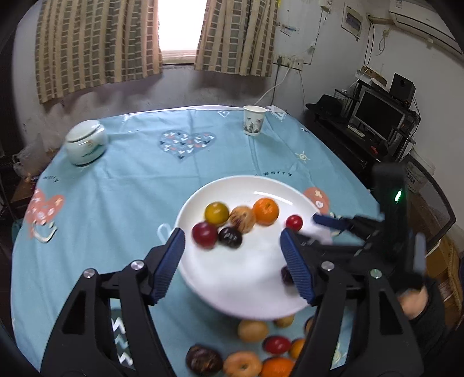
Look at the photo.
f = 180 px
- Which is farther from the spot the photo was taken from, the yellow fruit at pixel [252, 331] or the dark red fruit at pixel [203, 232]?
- the dark red fruit
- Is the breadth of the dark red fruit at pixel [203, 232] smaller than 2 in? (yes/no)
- Yes.
